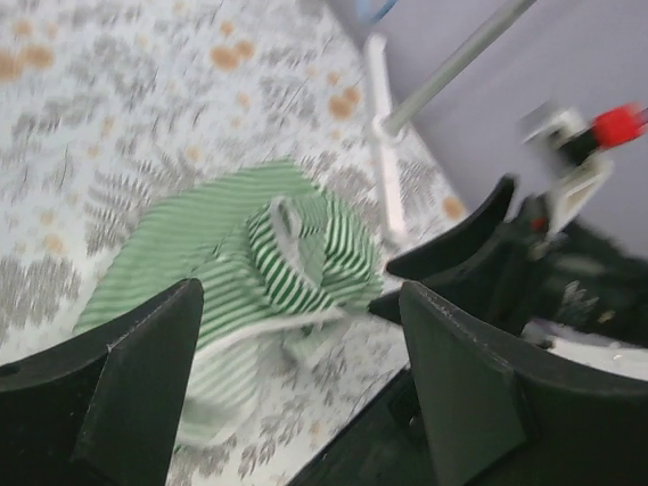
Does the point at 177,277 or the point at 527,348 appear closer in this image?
the point at 527,348

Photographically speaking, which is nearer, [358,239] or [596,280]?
[596,280]

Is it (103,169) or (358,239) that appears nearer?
(103,169)

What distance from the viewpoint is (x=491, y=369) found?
3.12 inches

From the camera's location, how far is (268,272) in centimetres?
44.4

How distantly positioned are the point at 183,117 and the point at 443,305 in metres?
0.488

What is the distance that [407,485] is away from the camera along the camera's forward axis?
51.3cm

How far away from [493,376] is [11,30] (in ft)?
1.926

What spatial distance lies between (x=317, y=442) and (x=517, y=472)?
44.4 centimetres

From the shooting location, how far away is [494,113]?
2.237 feet

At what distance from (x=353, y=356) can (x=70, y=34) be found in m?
0.500

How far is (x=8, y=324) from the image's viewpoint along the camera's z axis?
1.222 ft

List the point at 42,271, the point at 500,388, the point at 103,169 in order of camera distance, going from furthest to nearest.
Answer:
the point at 103,169 > the point at 42,271 > the point at 500,388

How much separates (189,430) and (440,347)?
1.178ft

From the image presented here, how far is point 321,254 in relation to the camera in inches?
19.63

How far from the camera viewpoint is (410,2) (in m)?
0.695

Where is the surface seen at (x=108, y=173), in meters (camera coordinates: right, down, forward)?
(-0.228, -0.074, 0.461)

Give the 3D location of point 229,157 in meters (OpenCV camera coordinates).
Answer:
(-0.116, -0.105, 0.544)

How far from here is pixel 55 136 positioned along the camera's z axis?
0.446 m

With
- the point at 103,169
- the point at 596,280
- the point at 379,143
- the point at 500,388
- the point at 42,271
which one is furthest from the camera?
the point at 379,143

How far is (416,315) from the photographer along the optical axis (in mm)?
130

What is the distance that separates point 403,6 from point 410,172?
0.875ft

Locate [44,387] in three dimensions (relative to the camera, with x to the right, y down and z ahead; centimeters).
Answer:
(-3.9, 2.0, 6.0)
